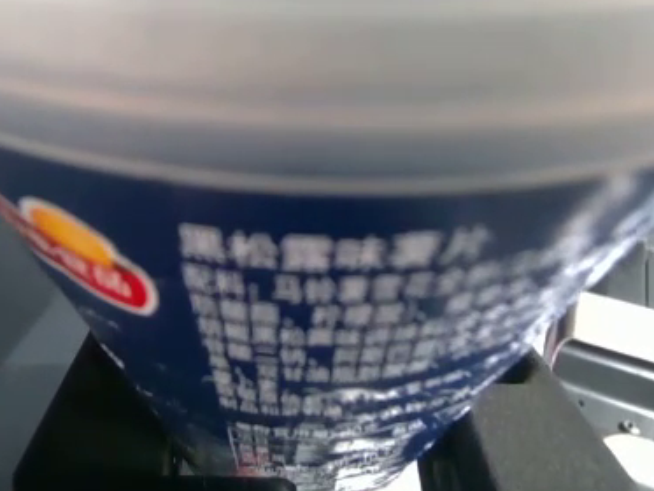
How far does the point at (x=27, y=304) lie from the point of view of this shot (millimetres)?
Approximately 269 millimetres.
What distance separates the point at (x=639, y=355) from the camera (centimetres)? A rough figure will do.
Approximately 46 centimetres.
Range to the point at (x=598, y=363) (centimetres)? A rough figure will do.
Approximately 46 centimetres.
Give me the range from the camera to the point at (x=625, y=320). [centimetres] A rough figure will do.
Approximately 48 centimetres.
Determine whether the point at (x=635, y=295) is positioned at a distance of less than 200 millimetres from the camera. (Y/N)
N.
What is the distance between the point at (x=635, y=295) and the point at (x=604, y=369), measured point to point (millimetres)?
Approximately 79 millimetres.
